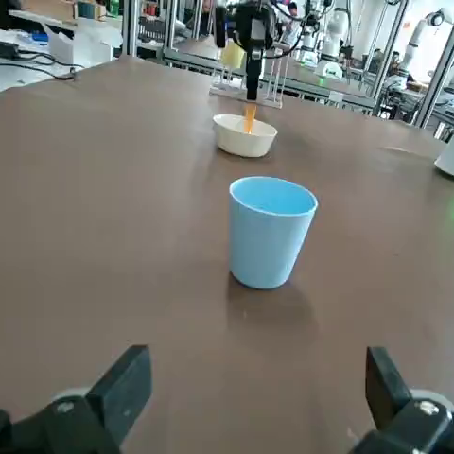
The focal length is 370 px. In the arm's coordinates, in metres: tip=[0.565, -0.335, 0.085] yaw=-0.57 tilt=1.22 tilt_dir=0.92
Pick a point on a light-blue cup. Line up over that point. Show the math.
Light-blue cup: at (264, 250)
Going straight down, the gripper lands: below the image
Gap right in the image: about 0.002 m
Gap up in the image: about 0.149 m
Image right, in the arm's axes = (cos(yaw), sin(yaw)) = (cos(-0.57), sin(-0.57)) = (0.842, -0.540)
Image up, in the arm's axes = (-sin(yaw), cos(yaw)) = (0.540, 0.842)
Move = gap right * image right + gap up * image up = 0.002 * (0.842, -0.540) + 0.149 * (0.540, 0.842) = (0.082, 0.124) m
Target = tip + move = (0.565, -0.335) + (0.082, 0.124) = (0.647, -0.211) m
Length of the move = sqrt(0.082^2 + 0.124^2) = 0.149 m
Lined up already (within 0.02 m)? 0.149 >= 0.02, so no
